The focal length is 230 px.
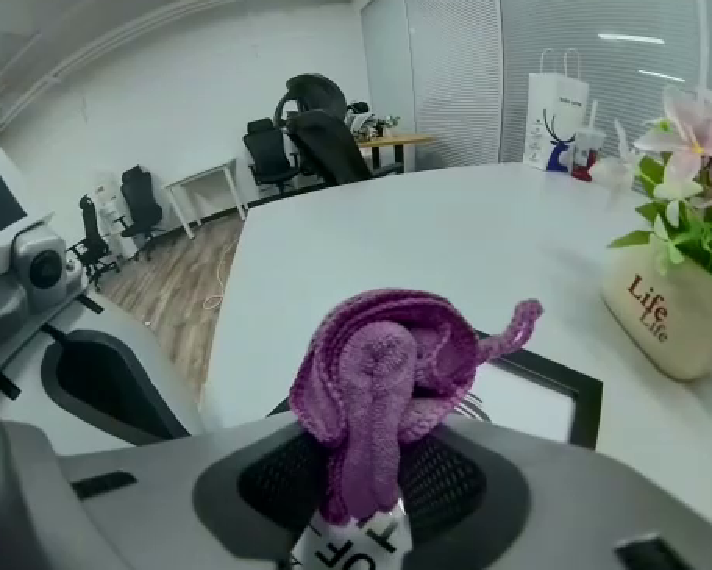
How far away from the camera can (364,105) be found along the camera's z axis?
1.747 m

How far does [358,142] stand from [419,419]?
1.902 metres

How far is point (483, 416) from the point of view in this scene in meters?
0.104

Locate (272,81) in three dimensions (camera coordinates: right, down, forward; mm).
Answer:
(-1130, -2720, 2533)

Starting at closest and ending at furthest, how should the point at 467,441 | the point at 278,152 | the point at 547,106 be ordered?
the point at 467,441 → the point at 547,106 → the point at 278,152

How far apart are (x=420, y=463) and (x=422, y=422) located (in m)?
0.018

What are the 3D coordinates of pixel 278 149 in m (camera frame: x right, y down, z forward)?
(-1.058, -1.855, 2.918)

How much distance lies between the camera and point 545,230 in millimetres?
263

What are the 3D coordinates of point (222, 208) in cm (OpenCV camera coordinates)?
(-201.0, -116.1, 323.4)

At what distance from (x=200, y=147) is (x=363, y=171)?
3.398 meters

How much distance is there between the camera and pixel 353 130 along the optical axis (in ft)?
5.574

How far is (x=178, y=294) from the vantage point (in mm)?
1780

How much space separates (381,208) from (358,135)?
5.598 ft

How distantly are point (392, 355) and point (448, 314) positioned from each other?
2.6 cm

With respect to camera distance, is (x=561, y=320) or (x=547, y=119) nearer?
(x=561, y=320)

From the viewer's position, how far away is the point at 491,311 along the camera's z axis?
0.558 feet

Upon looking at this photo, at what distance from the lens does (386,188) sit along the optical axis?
18.45 inches

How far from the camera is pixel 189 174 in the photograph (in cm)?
283.6

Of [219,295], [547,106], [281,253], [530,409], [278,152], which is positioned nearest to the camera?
[530,409]

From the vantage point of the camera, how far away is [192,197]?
3004mm

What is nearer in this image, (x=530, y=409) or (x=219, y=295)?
(x=530, y=409)

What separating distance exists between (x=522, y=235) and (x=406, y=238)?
15.1 centimetres
